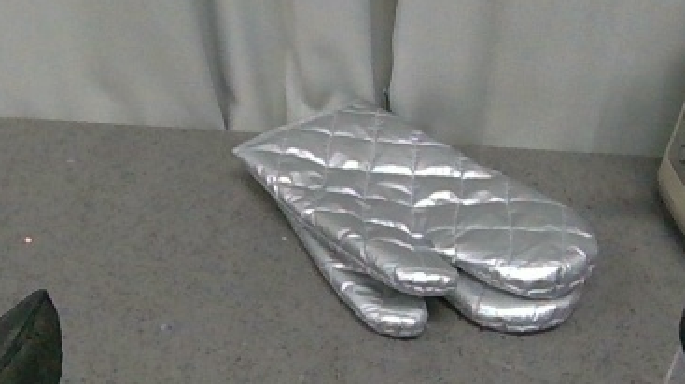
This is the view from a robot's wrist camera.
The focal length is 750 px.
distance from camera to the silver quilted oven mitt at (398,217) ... 54.4 centimetres.
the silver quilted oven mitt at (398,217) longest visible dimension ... 27.6 centimetres.
